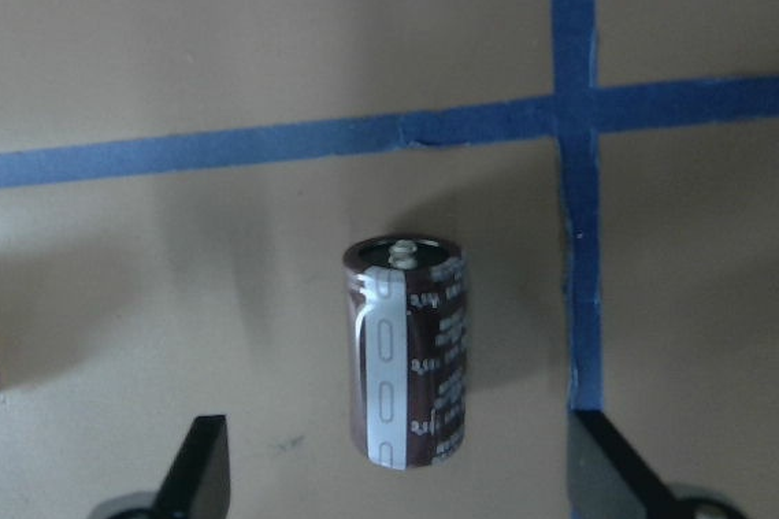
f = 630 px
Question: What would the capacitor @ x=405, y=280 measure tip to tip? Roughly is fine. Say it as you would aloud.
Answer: Six centimetres.

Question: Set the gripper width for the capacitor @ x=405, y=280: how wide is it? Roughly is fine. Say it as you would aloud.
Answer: Three centimetres.

